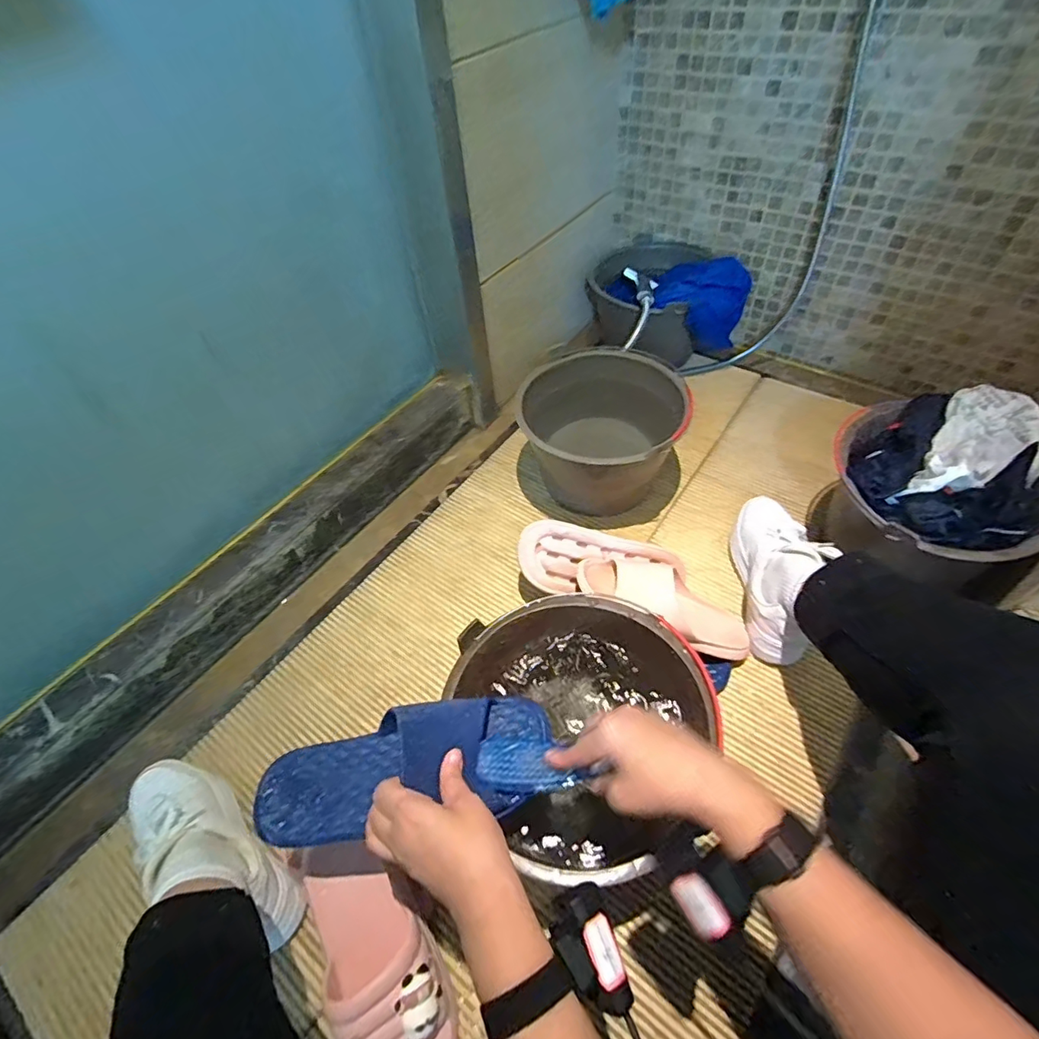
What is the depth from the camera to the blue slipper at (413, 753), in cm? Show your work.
Edges: (254, 799), (552, 743)
True size across the line of sight: about 27.8 cm
Size in the image = sqrt((552 - 254)^2 + (799 - 743)^2) = 303 px
Focal length: about 520 px
Distance = focal length * true size / size in the image = 520 * 27.8 / 303 = 47.7 cm
